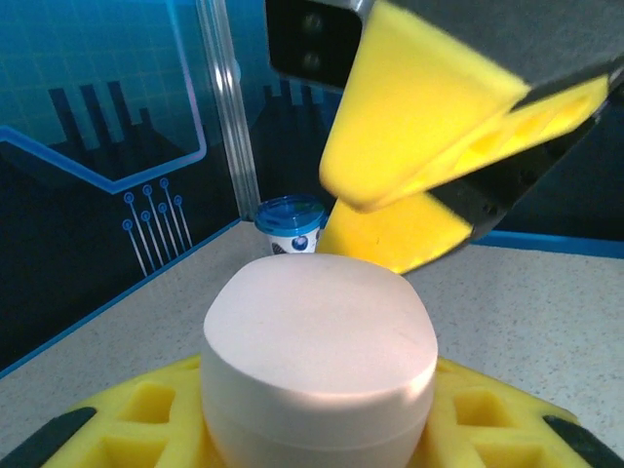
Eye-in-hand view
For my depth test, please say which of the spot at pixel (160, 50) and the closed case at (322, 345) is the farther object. the spot at pixel (160, 50)
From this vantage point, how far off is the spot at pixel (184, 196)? 69.8 centimeters
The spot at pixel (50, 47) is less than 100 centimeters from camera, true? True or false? true
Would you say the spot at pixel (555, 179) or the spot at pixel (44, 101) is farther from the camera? the spot at pixel (555, 179)
